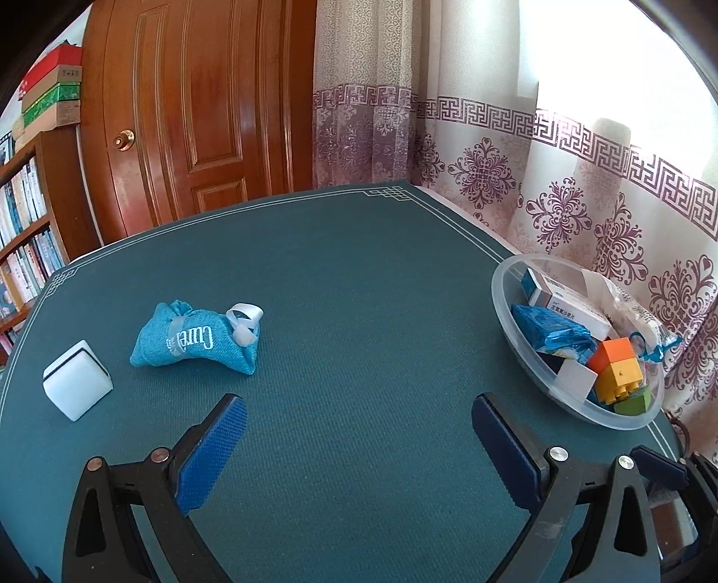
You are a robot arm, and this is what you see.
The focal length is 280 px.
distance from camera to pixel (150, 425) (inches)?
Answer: About 5.7 in from the camera.
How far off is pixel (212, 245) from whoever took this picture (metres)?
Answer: The camera is 0.318 m from pixel (212, 245).
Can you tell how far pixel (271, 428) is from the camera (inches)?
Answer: Close to 6.3 in.
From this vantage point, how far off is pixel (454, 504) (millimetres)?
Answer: Around 127 mm.
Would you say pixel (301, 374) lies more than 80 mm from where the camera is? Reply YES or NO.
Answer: YES
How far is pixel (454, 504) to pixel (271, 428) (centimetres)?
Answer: It's about 12.2 cm.
